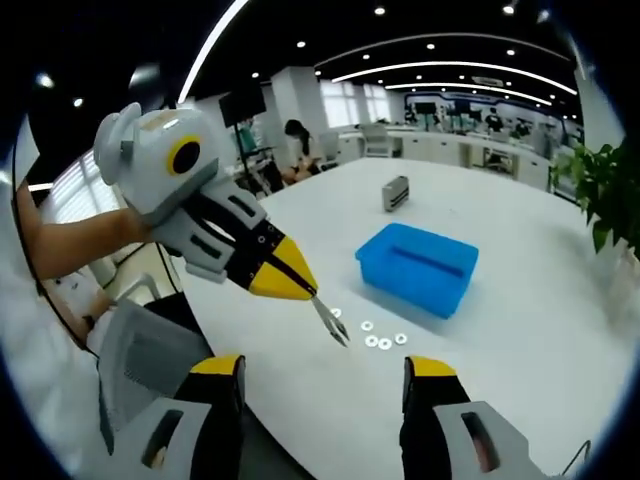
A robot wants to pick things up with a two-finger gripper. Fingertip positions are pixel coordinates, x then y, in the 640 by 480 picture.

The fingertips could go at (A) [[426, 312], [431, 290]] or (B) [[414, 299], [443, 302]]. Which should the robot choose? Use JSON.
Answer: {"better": "A", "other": "finger_hits_object"}

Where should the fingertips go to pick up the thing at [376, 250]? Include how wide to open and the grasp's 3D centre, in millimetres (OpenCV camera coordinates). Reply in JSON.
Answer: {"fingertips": [[455, 275], [481, 285]], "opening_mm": 46, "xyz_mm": [215, 35, 258]}

